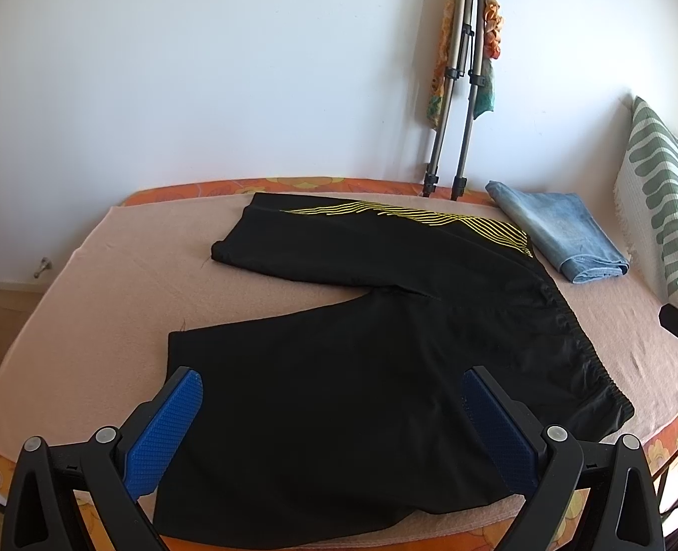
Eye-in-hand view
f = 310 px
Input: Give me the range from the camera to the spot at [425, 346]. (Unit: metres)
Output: 0.252 m
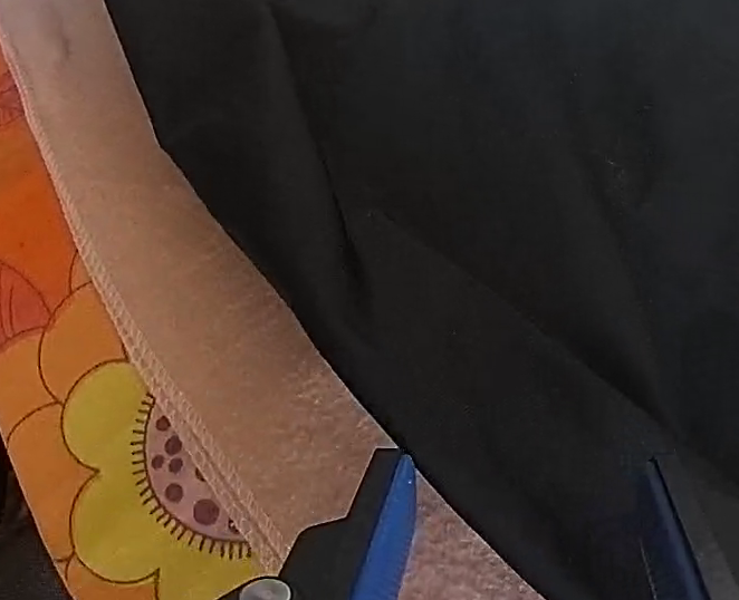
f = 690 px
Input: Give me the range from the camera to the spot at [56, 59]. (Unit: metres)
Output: 0.259 m
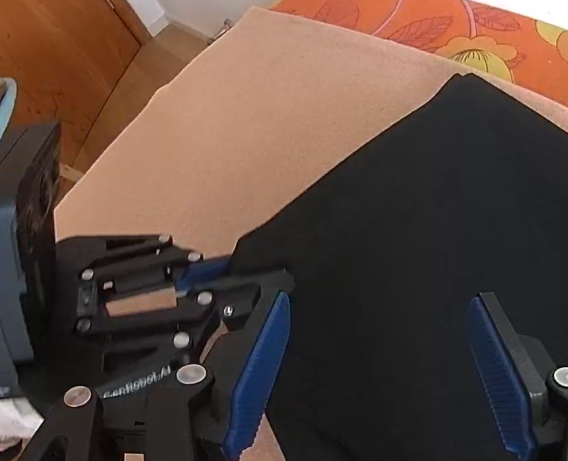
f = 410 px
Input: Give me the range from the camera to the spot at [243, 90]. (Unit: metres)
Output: 0.352 m
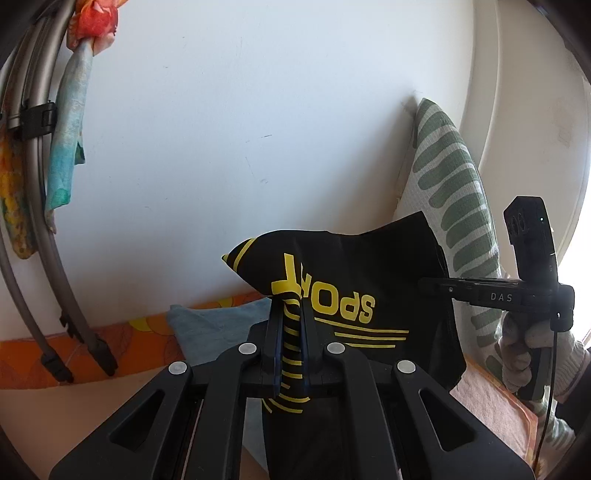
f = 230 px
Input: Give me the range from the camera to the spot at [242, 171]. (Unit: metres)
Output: 0.213 m
